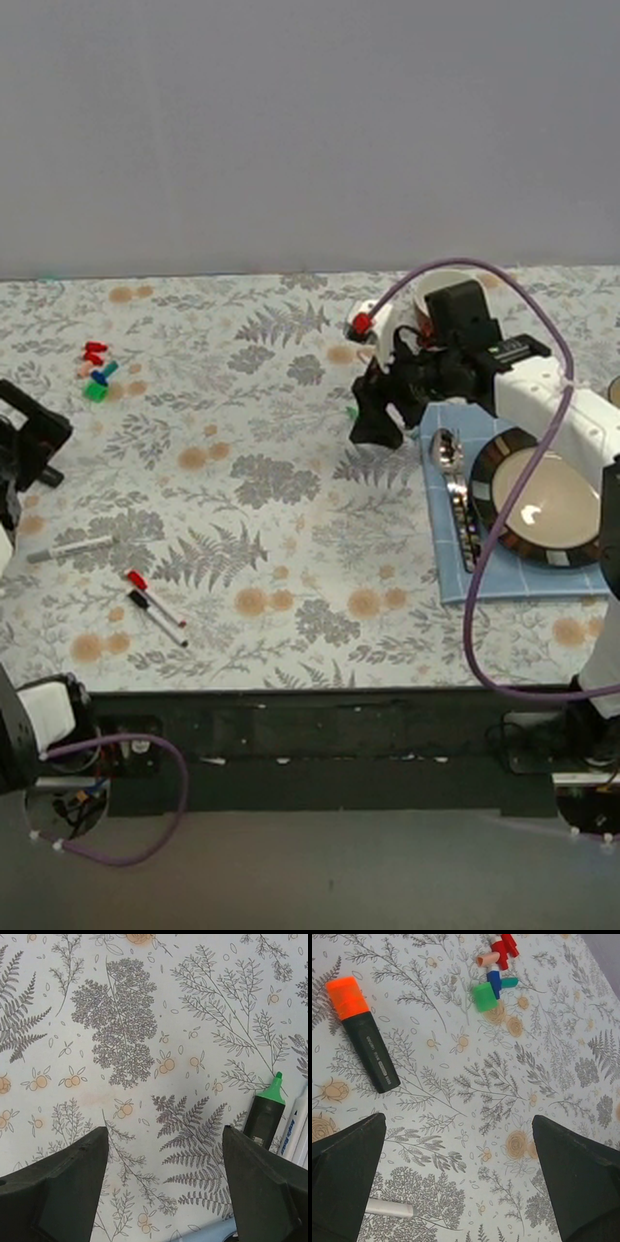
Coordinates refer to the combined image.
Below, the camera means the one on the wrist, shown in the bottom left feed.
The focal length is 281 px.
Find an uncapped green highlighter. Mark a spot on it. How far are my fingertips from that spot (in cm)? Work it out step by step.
Where the fingertips would meet: at (165, 1133), depth ≈ 14.9 cm
Uncapped green highlighter: at (265, 1110), depth ≈ 24.4 cm
Ahead = object depth - fingertip depth = 24.4 - 14.9 = 9.5 cm
Right of the fingertips ≈ 8.7 cm
Down from the fingertips ≈ -0.8 cm
Total distance = √(ahead² + right² + down²) = √(9.5² + 8.7² + (-0.8)²) = 12.9 cm
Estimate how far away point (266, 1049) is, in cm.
26.2
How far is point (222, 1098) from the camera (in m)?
0.26
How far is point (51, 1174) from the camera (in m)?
0.08
